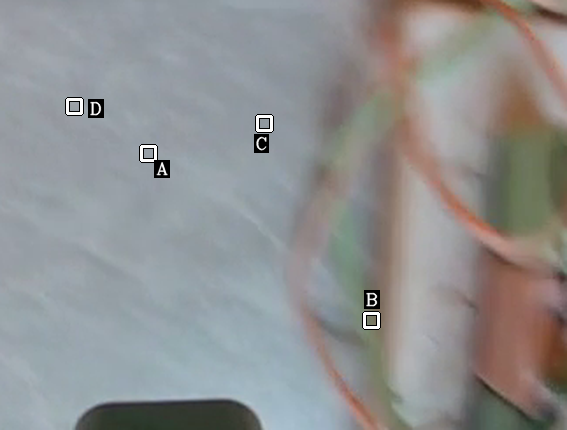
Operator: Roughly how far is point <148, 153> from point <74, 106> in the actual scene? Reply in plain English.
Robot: I'd say 30 mm.
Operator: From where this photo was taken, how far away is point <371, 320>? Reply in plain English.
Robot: 270 mm, roughly.
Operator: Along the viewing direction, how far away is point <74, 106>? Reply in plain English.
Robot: Around 247 mm.
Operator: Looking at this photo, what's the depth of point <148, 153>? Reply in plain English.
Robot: Looks like 252 mm.
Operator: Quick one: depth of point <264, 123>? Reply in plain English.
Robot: Maybe 258 mm.
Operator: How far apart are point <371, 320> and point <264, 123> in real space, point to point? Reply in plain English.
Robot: Somewhere around 81 mm.
